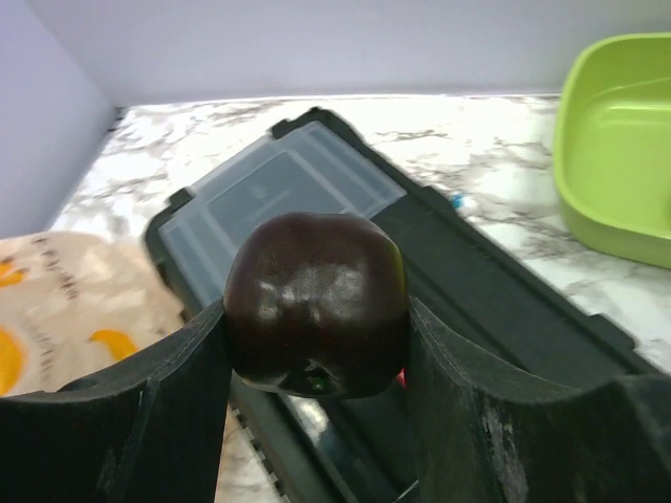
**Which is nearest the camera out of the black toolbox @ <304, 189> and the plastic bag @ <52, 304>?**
black toolbox

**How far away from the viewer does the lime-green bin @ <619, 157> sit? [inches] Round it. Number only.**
19

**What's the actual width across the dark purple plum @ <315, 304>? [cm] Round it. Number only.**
6

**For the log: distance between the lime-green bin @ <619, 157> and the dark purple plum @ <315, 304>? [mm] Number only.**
506

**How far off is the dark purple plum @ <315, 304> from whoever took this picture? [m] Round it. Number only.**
0.11

